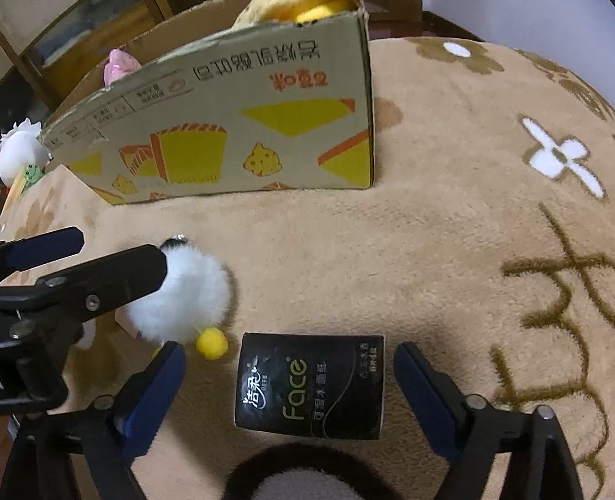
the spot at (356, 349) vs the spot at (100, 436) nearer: The spot at (100, 436)
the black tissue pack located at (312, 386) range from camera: 104 millimeters
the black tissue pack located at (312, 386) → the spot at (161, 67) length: 156 millimeters
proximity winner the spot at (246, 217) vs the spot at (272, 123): The spot at (272, 123)
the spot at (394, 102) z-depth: 204 millimeters
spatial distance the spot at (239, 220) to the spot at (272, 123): 73 millimeters
